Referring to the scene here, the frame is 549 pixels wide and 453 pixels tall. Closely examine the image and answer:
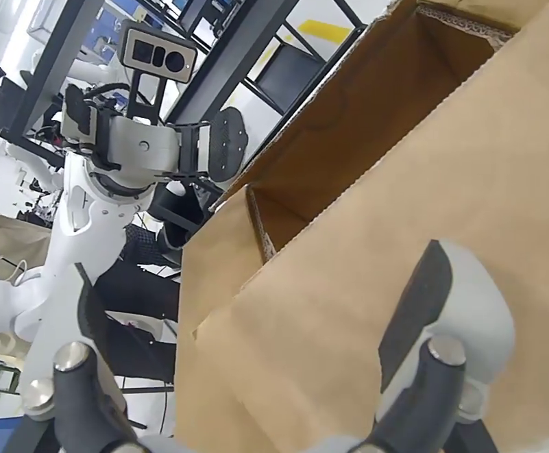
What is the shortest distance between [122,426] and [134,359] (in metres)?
0.98

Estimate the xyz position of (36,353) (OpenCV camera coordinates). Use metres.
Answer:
(-0.060, 0.033, 0.081)

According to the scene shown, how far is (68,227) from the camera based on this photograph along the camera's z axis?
408mm

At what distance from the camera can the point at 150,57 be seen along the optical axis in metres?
0.29

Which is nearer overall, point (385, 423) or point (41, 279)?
point (385, 423)

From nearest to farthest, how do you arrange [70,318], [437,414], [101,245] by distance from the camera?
[437,414] < [70,318] < [101,245]

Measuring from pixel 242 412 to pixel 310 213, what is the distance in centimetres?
25.1

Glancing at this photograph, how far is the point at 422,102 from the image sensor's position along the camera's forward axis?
35.1 centimetres

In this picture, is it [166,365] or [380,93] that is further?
[166,365]

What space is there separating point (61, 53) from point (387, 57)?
68.5 cm

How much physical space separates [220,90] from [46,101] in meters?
0.43

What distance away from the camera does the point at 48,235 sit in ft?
2.79

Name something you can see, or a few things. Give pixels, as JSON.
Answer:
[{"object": "box", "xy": [458, 206]}]

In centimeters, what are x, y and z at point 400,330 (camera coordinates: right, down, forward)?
(3.3, 2.8, 8.8)

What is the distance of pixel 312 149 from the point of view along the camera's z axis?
1.199 feet

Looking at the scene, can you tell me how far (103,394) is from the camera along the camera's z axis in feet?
0.24

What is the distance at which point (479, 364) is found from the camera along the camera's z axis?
0.253 ft

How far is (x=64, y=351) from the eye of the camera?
7.6 cm
